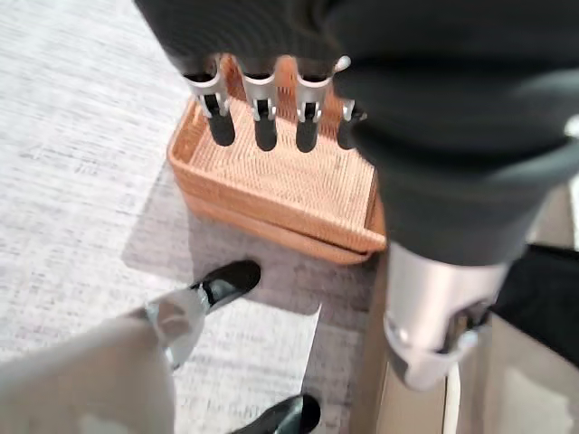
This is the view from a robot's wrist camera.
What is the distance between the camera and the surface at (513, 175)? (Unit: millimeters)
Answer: The range from the camera to the surface at (513, 175) is 64 mm.
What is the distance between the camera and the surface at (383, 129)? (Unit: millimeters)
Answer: The range from the camera to the surface at (383, 129) is 74 mm.
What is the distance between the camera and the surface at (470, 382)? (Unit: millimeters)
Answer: The range from the camera to the surface at (470, 382) is 386 mm.
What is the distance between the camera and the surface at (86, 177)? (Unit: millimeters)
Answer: The range from the camera to the surface at (86, 177) is 616 mm.
